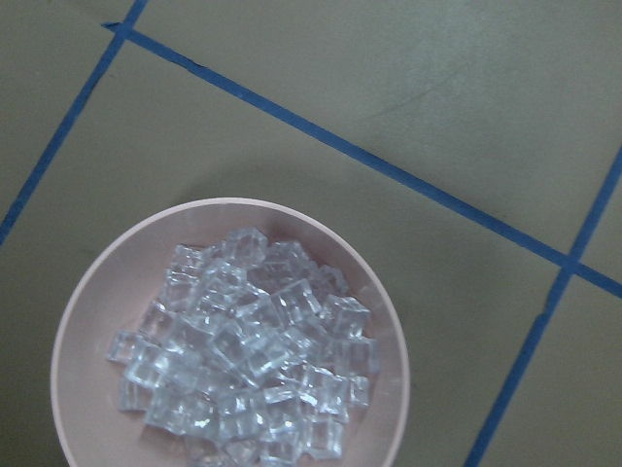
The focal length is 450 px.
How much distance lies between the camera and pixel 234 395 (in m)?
0.287

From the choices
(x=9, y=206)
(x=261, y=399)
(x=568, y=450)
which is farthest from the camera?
(x=9, y=206)

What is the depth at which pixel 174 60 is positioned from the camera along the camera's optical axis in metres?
0.371

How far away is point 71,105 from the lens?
37.0 cm

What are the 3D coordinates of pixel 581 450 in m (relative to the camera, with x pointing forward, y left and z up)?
(0.337, -0.203, -0.165)

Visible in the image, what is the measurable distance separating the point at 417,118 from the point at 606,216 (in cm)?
16.7

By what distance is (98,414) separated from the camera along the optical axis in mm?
284

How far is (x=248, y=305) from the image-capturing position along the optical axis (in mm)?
298

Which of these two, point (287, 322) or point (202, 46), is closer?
point (287, 322)

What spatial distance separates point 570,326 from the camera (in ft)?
1.134

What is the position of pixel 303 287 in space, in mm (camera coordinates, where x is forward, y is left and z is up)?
(300, 6, -37)

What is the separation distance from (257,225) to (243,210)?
2.6cm

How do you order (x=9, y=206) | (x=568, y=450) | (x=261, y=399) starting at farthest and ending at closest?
1. (x=9, y=206)
2. (x=568, y=450)
3. (x=261, y=399)

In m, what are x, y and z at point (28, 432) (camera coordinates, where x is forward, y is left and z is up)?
(0.347, 0.220, -0.156)

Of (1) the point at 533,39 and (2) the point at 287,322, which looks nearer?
(2) the point at 287,322

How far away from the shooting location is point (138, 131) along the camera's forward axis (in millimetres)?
367

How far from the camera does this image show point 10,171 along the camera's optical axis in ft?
1.203

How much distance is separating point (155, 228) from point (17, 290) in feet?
0.570

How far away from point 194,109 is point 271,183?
8.8 centimetres

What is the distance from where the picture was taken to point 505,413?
34.1 cm

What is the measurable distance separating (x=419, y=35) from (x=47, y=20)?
31.2cm

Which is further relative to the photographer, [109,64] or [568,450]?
[109,64]

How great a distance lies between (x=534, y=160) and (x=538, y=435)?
21.2 centimetres
